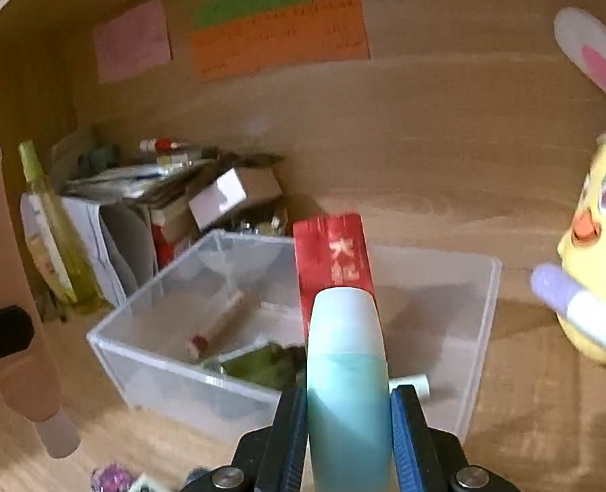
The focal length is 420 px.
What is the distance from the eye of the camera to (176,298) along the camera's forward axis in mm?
347

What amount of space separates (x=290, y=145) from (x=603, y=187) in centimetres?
31.4

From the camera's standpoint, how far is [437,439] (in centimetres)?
8.8

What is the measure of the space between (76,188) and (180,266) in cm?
22.0

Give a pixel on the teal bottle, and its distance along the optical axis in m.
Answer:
(347, 388), 0.114 m

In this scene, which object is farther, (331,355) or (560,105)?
(560,105)

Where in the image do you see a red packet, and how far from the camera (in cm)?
[335,267], 31.6 cm

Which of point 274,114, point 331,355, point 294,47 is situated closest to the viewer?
point 331,355

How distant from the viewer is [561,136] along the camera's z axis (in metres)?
0.311

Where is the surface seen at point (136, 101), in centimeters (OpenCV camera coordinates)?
(-22.8, -20.0, 51.3)

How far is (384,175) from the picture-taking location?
1.356 feet

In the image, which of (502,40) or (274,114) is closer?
(502,40)

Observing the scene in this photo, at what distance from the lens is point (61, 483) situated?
0.244 m

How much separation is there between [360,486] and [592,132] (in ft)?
1.147

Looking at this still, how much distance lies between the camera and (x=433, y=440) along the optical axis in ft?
0.289

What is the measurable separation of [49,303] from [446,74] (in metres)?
0.548

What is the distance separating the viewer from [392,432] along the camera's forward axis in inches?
4.11

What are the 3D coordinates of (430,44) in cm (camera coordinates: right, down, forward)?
(10.8, -18.4, 33.1)

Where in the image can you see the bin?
(459, 388)

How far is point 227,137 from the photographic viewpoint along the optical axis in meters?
0.477
